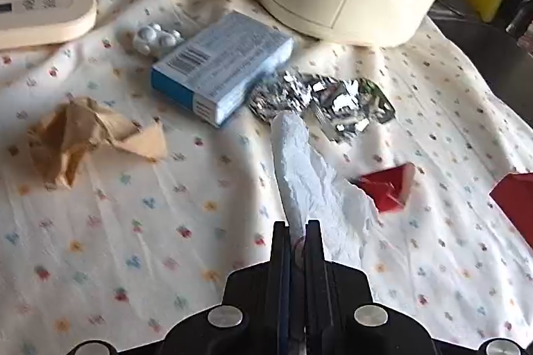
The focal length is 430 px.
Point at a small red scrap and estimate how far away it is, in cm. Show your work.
Location: (386, 189)
Endpoints: (382, 169), (393, 212)
Size in the image = sqrt((393 - 382)^2 + (212 - 169)^2) = 44 px
Actual size ≈ 3.5 cm
Depth = focal length * actual size / size in the image = 430 * 3.5 / 44 = 34.2 cm
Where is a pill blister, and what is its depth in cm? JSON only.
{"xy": [155, 38], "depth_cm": 32.5}
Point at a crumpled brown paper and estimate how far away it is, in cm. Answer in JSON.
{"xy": [85, 141], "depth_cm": 20.2}
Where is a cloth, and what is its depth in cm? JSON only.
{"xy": [15, 272], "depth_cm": 18.5}
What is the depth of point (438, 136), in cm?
40.7
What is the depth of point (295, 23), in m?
0.424
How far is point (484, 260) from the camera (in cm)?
31.1
